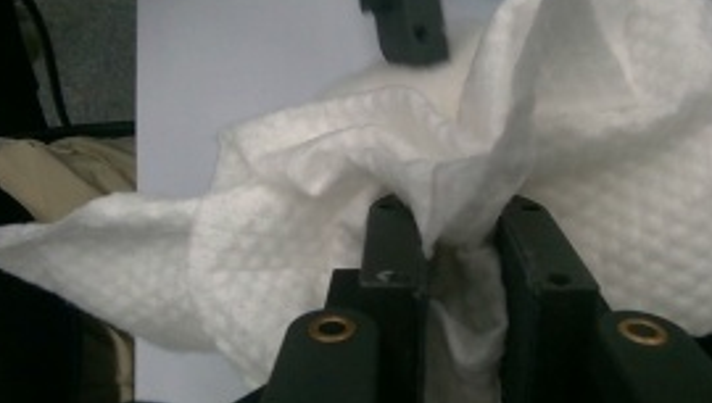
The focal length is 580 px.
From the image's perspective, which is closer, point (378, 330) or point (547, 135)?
point (378, 330)

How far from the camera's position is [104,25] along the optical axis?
4.074 ft

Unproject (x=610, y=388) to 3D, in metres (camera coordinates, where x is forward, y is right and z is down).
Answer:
(0.062, 0.028, 0.021)

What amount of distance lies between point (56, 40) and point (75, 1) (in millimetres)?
119

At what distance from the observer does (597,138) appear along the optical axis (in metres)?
0.102

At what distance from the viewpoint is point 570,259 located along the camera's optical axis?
80 mm

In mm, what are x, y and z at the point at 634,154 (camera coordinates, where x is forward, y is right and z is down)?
(106, 53, -9)

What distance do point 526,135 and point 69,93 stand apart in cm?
122.4

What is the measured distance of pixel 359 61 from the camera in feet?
0.951

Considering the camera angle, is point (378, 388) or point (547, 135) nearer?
point (378, 388)

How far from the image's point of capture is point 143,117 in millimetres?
270

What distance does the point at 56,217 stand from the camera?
349 mm

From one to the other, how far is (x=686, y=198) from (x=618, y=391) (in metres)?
0.056

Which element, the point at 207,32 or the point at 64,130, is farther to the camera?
the point at 64,130

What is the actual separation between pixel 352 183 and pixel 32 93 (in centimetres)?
52.2

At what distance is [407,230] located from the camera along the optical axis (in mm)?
92

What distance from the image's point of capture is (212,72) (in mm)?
285
